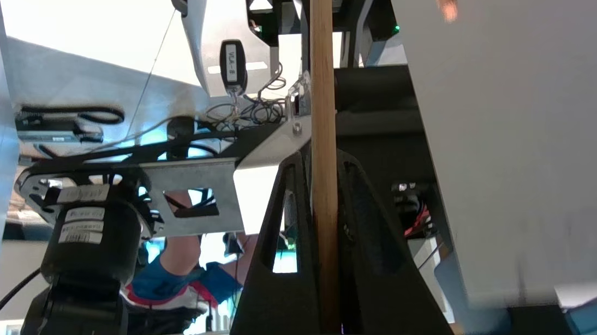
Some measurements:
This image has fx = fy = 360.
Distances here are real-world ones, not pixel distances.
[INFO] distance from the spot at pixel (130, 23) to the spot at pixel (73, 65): 246 mm.
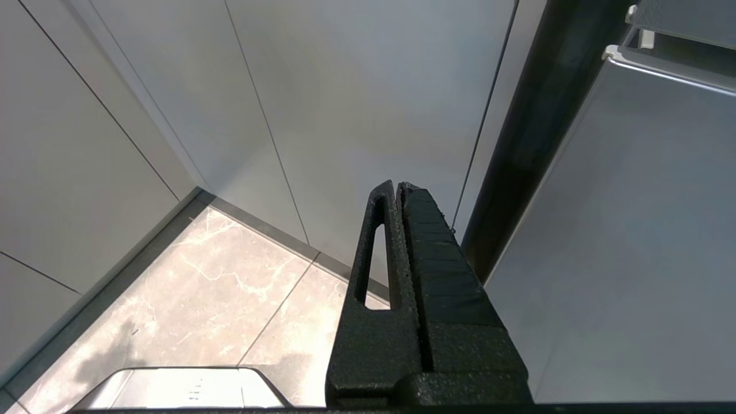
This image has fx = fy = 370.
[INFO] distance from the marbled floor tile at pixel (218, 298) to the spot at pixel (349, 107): 702 mm.
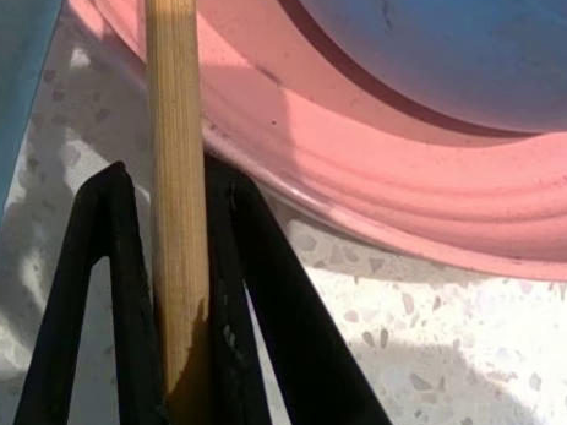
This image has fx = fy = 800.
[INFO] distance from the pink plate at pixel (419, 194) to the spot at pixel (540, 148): 28 mm.
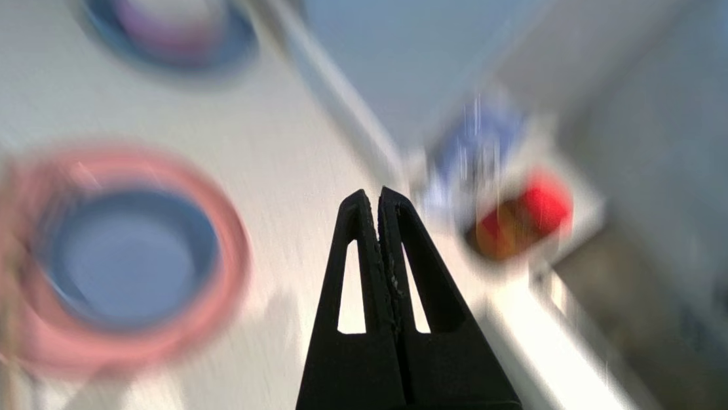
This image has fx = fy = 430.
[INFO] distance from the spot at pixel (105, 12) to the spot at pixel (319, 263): 360 mm.
